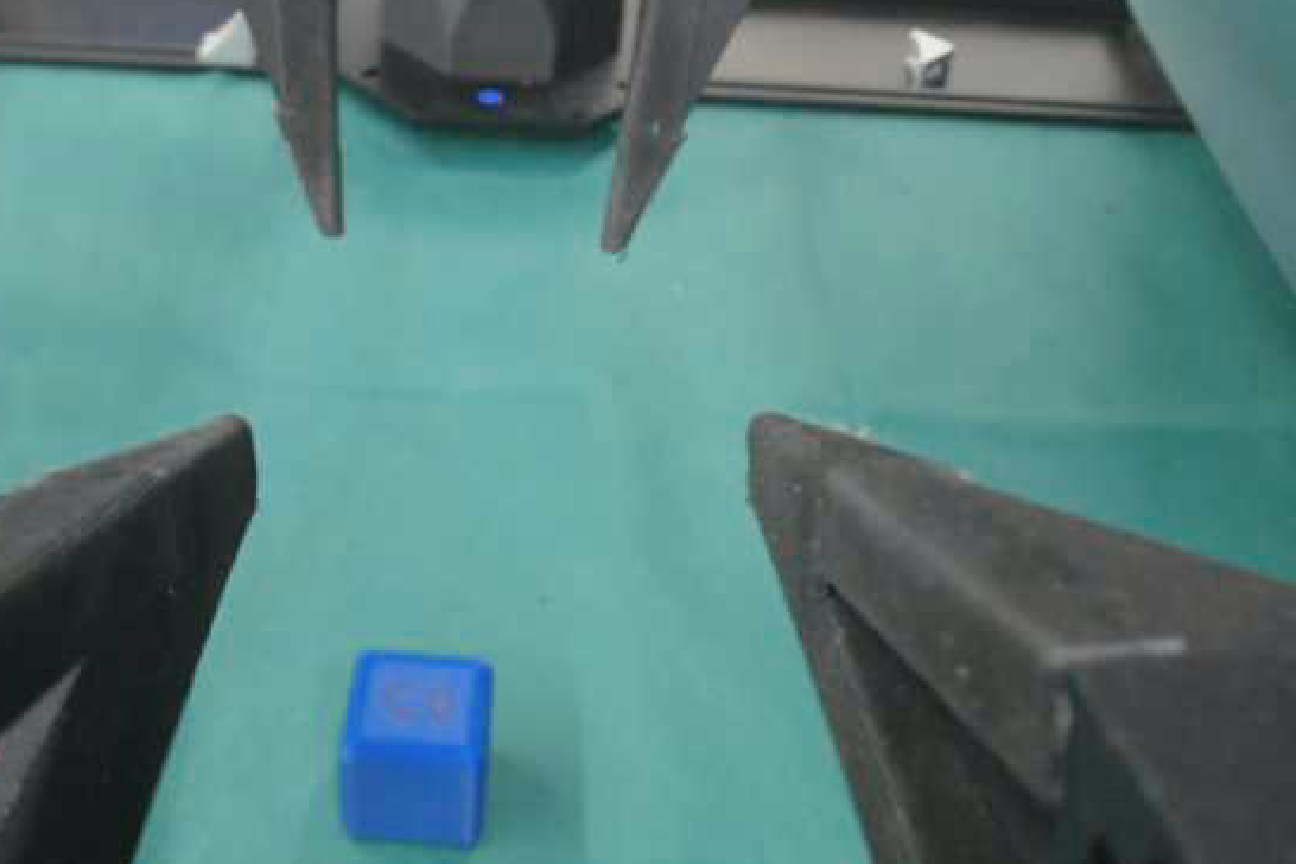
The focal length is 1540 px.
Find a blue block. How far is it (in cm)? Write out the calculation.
Position in the image: (418, 710)
Endpoints: (407, 842), (421, 655)
Apparent span = √((421 - 407)² + (842 - 655)²) = 188 px
Real span ≈ 5.3 cm
Distance = focal length × real span / apparent span = 1540 × 5.3 / 188 = 43.4 cm
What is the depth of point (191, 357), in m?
0.584
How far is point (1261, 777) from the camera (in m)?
0.078
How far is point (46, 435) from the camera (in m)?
0.542
